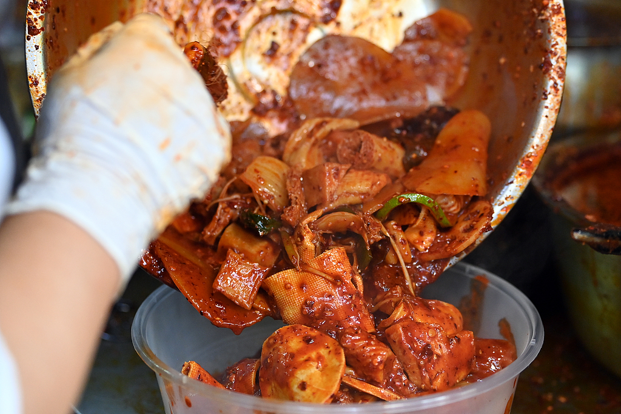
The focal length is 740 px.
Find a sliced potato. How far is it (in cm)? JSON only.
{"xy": [301, 365], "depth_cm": 43.2}
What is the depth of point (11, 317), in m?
0.315
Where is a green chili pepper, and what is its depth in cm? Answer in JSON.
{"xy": [415, 200], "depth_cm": 49.9}
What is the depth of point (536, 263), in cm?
66.9
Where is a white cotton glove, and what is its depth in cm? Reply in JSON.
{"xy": [125, 139], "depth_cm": 34.5}
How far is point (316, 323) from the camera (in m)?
0.468
